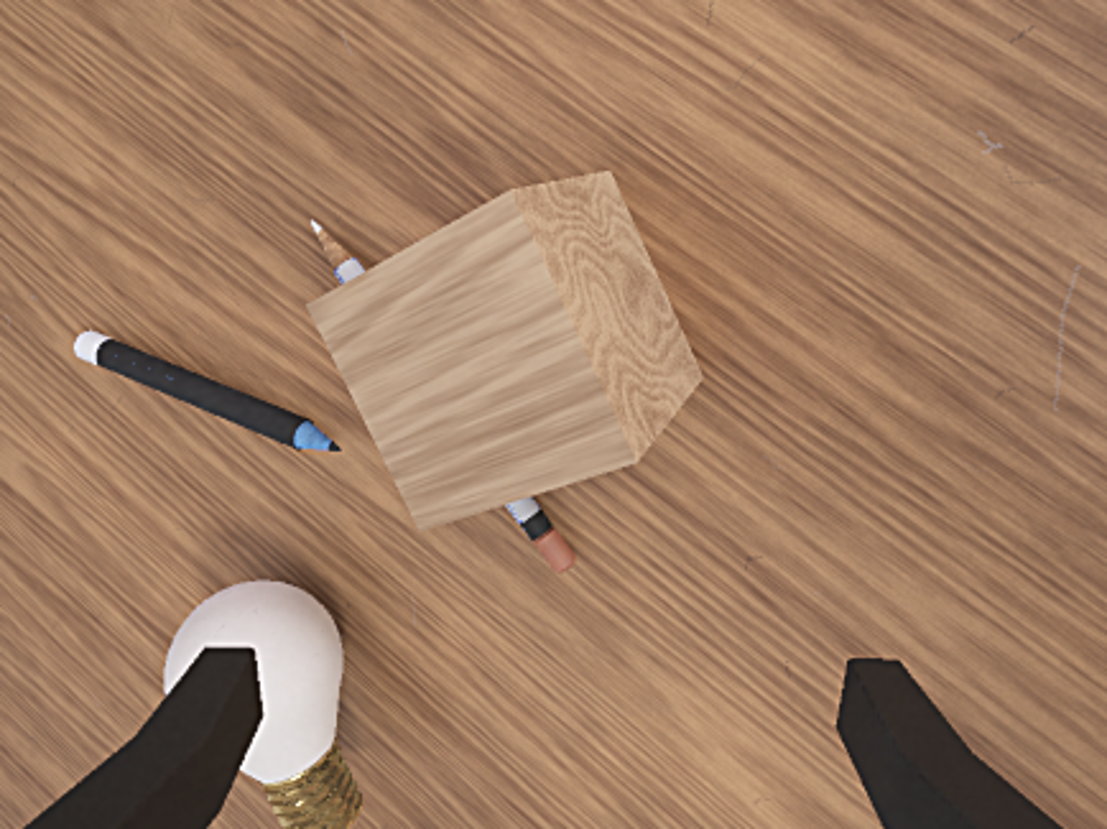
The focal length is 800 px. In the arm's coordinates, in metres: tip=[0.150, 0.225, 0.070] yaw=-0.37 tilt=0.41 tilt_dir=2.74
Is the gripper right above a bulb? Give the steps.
Bulb: pixel (292, 702)
Spot straight below the gripper: (690, 464)
Error right in the picture ≈ -0.101 m
Error up in the picture ≈ -0.080 m
Picture right, in the arm's axes = (cos(yaw), sin(yaw)) = (cos(-0.37), sin(-0.37)) = (0.932, -0.362)
Picture up, in the arm's axes = (-sin(yaw), cos(yaw)) = (0.362, 0.932)
Move = error right × picture right + error up × picture up = -0.101 × (0.932, -0.362) + (-0.080) × (0.362, 0.932) = (-0.123, -0.038) m
Goal = tip + move = (0.150, 0.225) + (-0.123, -0.038) = (0.027, 0.187) m
Distance to move = √((-0.123)² + (-0.038)²) = 0.129 m
Lined up (within 0.02 m)? 0.129 ≥ 0.02, so no
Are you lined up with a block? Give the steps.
Block: pixel (511, 350)
Spot straight below the gripper: (690, 464)
Error right in the picture ≈ -0.024 m
Error up in the picture ≈ 0.040 m
Picture right, in the arm's axes = (cos(yaw), sin(yaw)) = (cos(-0.37), sin(-0.37)) = (0.932, -0.362)
Picture up, in the arm's axes = (-sin(yaw), cos(yaw)) = (0.362, 0.932)
Move = error right × picture right + error up × picture up = -0.024 × (0.932, -0.362) + 0.040 × (0.362, 0.932) = (-0.008, 0.046) m
Goal = tip + move = (0.150, 0.225) + (-0.008, 0.046) = (0.142, 0.271) m
Distance to move = √((-0.008)² + 0.046²) = 0.047 m
Lined up (within 0.02 m)? 0.047 ≥ 0.02, so no
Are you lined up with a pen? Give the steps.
Pen: pixel (202, 394)
Spot straight below the gripper: (690, 464)
Error right in the picture ≈ -0.151 m
Error up in the picture ≈ -0.003 m
Picture right, in the arm's axes = (cos(yaw), sin(yaw)) = (cos(-0.37), sin(-0.37)) = (0.932, -0.362)
Picture up, in the arm's axes = (-sin(yaw), cos(yaw)) = (0.362, 0.932)
Move = error right × picture right + error up × picture up = -0.151 × (0.932, -0.362) + (-0.003) × (0.362, 0.932) = (-0.142, 0.052) m
Goal = tip + move = (0.150, 0.225) + (-0.142, 0.052) = (0.008, 0.277) m
Distance to move = √((-0.142)² + 0.052²) = 0.151 m
Lined up (within 0.02 m)? 0.151 ≥ 0.02, so no
